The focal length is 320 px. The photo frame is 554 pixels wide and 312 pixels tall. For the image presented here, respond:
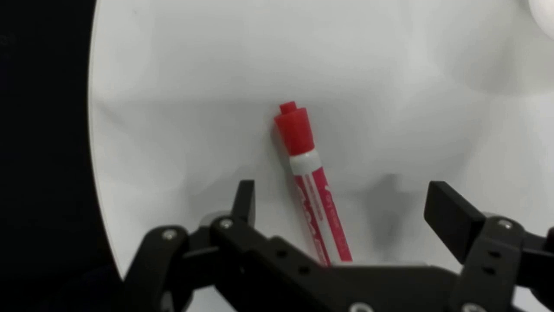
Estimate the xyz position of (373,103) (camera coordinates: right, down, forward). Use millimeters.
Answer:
(54, -31, 183)

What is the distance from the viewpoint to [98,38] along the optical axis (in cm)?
17.8

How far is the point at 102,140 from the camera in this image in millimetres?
188

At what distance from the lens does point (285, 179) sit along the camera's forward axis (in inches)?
7.53

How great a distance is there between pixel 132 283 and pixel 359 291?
0.060 meters

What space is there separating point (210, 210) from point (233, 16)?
11.3cm

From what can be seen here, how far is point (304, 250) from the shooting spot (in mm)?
198

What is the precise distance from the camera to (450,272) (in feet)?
0.310

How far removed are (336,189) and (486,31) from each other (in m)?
0.121

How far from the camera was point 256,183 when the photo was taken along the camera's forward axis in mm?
192

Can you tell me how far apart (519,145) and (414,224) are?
7.6 centimetres

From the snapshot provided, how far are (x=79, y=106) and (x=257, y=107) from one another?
0.241 m

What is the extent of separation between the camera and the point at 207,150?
0.619 feet

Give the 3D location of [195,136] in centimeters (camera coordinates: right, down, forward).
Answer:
(-4.9, -1.2, 18.7)

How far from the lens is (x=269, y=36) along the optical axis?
17.7cm

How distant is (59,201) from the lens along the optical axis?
41.3cm

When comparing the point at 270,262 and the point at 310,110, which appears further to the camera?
the point at 310,110

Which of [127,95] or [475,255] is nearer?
[475,255]

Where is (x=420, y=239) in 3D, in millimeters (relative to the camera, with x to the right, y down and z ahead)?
(87, 51, 197)

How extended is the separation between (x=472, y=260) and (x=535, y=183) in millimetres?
142

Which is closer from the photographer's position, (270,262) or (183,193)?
(270,262)
